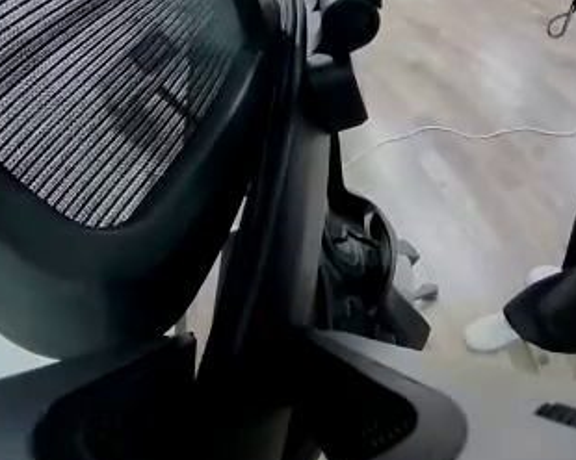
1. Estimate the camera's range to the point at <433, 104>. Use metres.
1.21
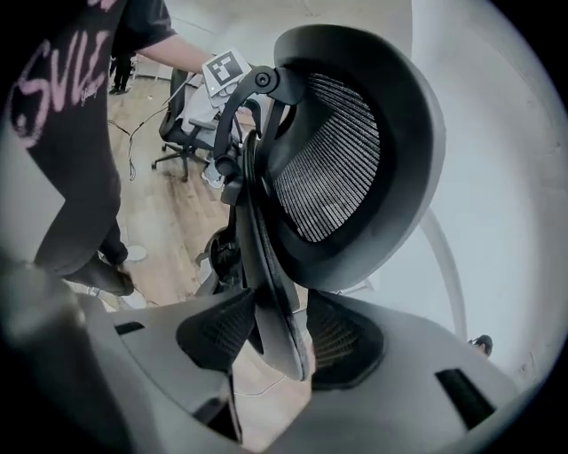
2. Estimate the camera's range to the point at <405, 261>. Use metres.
1.16
